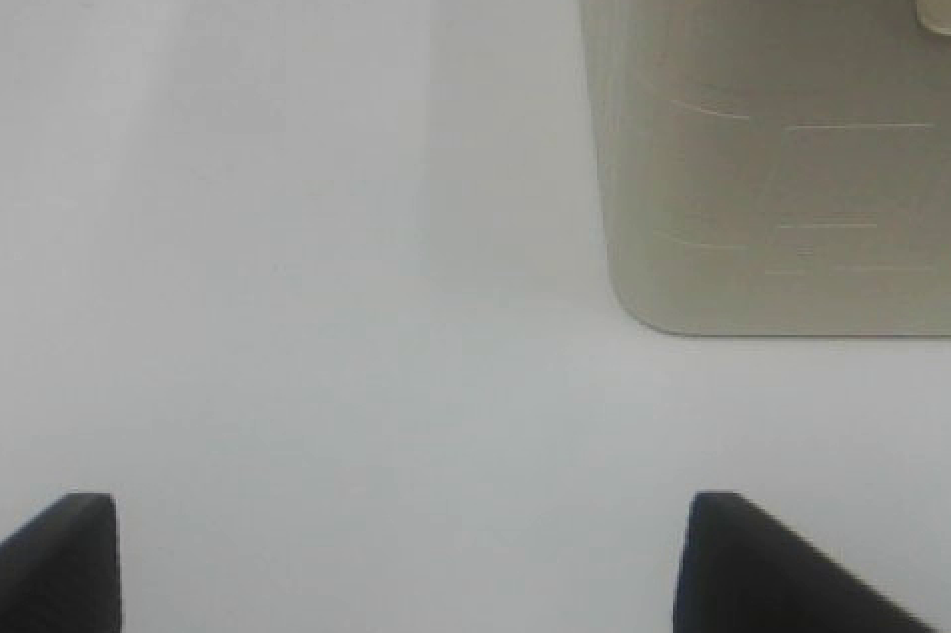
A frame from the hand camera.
lateral move to align with the beige bin seen at (798, 160)	14.6 centimetres to the right.
depth of the beige bin seen at (798, 160)	35.4 centimetres.
